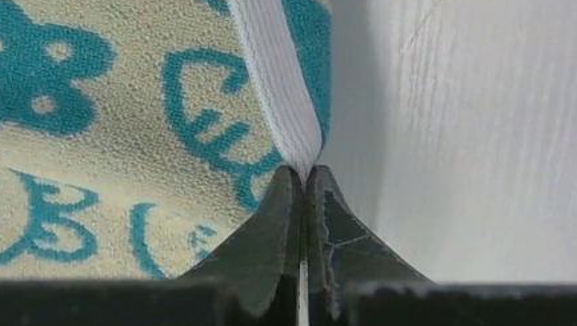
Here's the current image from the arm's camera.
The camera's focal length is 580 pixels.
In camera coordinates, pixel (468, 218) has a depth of 7.8 inches.
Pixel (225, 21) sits 6.9 inches from the camera.
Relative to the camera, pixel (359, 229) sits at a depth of 4.0 inches.
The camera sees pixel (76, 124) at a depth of 7.4 inches.
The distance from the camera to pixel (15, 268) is 8.3 inches.
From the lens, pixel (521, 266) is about 8.0 inches away.
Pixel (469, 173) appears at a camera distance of 7.6 inches.
